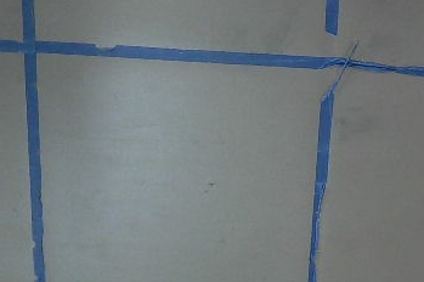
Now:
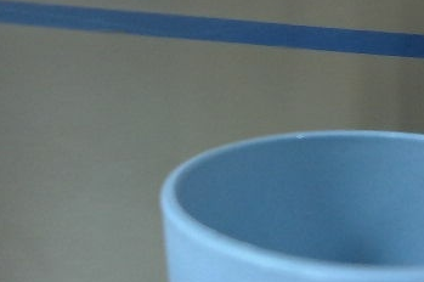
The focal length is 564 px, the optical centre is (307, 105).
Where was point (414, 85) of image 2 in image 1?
out of view
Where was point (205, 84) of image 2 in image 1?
out of view
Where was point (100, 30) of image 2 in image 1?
out of view
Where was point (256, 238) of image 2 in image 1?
out of view
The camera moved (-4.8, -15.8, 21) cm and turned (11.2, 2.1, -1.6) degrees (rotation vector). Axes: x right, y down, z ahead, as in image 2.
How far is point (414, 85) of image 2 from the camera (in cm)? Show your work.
Same point in image 1: out of view, so can't triangulate
Depth ≈ 24.0 cm
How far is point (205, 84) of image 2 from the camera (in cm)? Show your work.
Same point in image 1: out of view, so can't triangulate
Depth ≈ 24.0 cm
